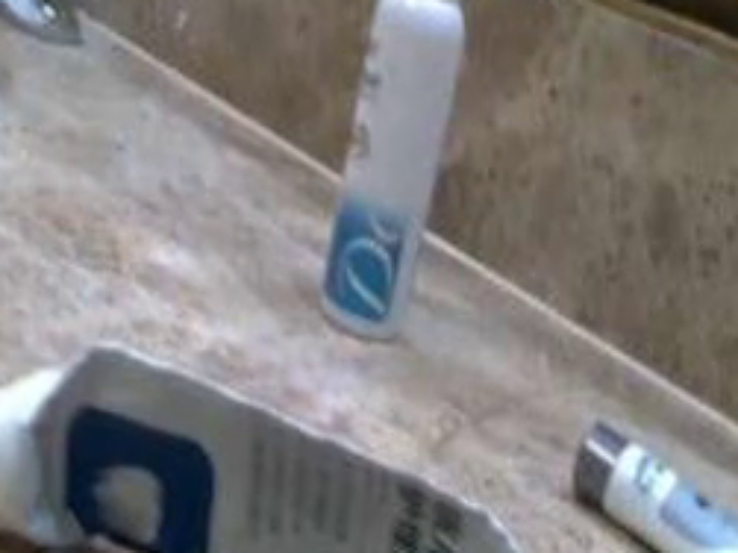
### I'd like to know the distance between the small thin tube at <701, 527> and the blue label at <366, 263>. (in cm) Leave out the unit.
15.6

### Does the blue label at <366, 263> measure less than 1.3 cm from side to side?
no

